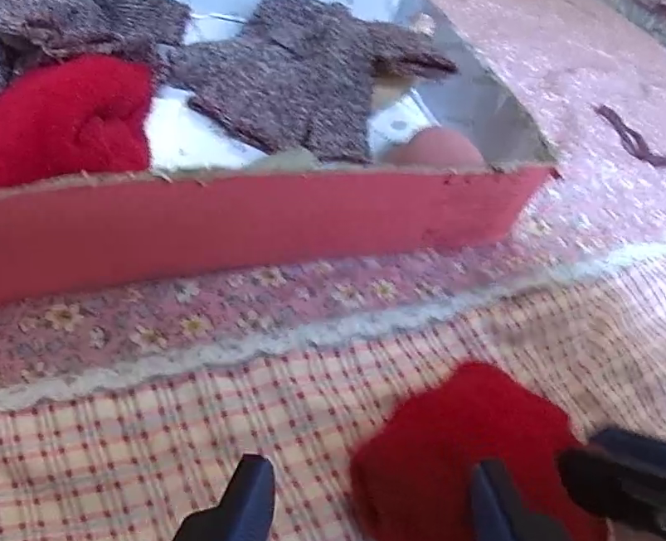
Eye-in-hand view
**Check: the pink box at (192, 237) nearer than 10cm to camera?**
no

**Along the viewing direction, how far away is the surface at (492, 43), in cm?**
Roughly 48.3cm from the viewpoint.

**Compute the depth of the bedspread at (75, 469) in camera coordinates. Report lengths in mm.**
127mm from the camera.

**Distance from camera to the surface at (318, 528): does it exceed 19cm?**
no

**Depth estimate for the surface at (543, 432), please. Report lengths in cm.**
14.0cm from the camera.

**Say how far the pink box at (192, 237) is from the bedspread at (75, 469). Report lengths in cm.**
I'd say 8.0cm.

